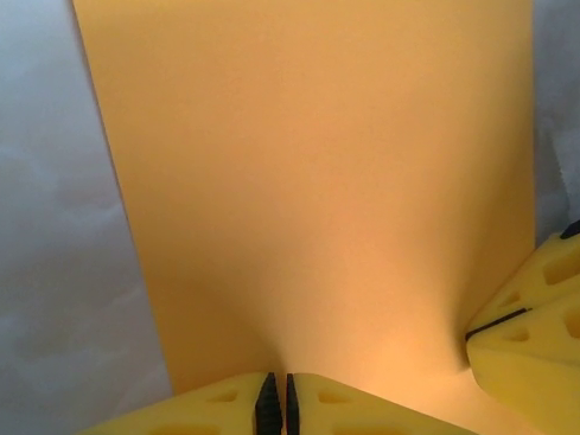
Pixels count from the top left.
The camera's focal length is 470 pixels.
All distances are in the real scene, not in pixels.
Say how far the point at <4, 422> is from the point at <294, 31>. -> 8.3 cm
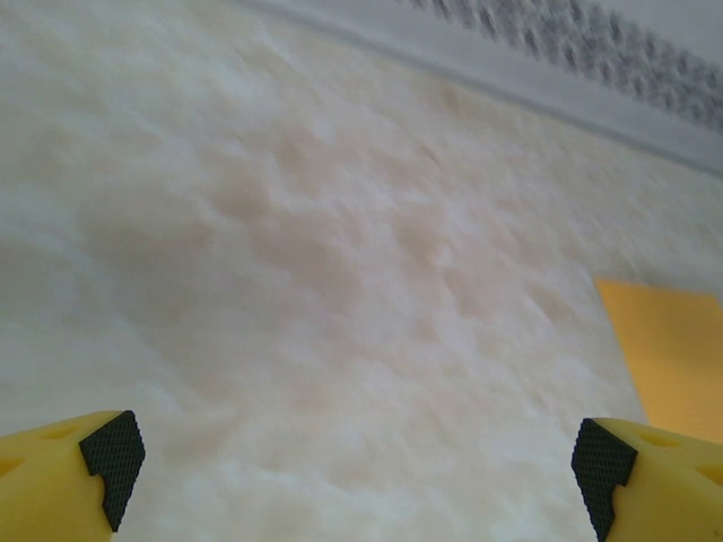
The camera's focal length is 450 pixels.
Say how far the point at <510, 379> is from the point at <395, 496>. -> 12.2 cm
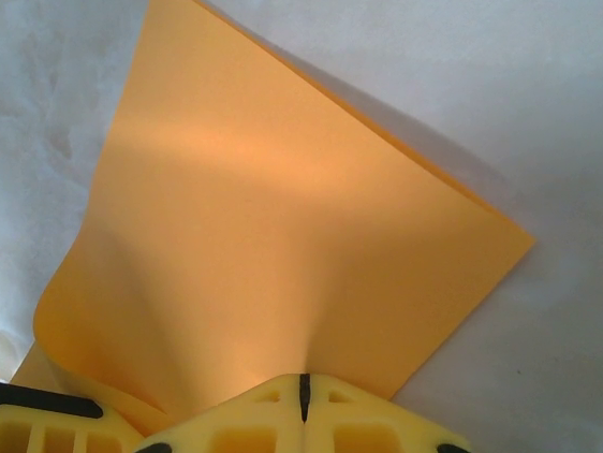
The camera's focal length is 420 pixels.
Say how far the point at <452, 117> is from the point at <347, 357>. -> 5.1 cm
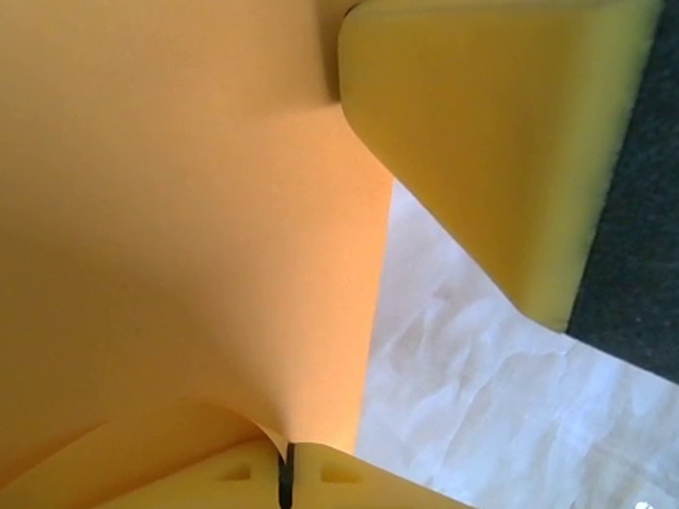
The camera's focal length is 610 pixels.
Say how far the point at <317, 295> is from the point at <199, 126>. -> 3.3 cm
